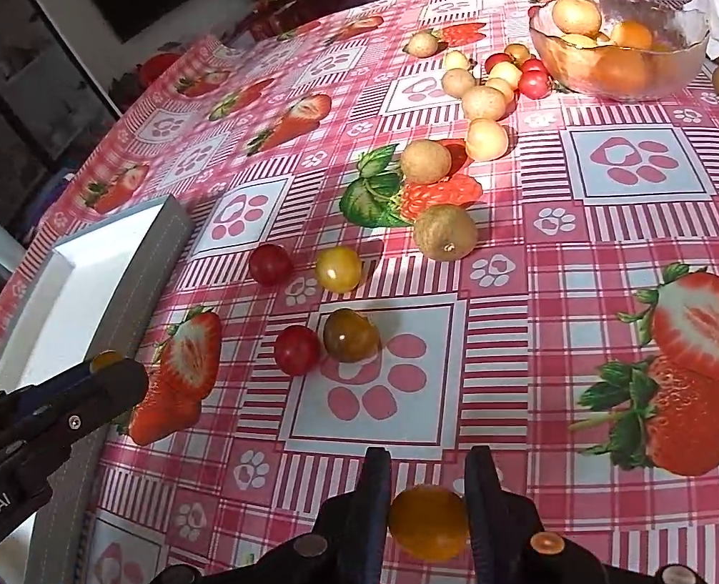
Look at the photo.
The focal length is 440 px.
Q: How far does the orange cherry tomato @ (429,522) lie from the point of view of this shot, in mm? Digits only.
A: 96
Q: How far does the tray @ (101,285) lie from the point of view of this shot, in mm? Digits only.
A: 339
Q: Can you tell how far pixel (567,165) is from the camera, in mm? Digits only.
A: 208
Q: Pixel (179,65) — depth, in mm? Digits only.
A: 587
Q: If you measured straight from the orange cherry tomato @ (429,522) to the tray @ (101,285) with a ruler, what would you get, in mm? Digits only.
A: 351
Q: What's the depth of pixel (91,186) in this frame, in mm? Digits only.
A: 459
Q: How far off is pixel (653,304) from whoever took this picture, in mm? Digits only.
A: 144
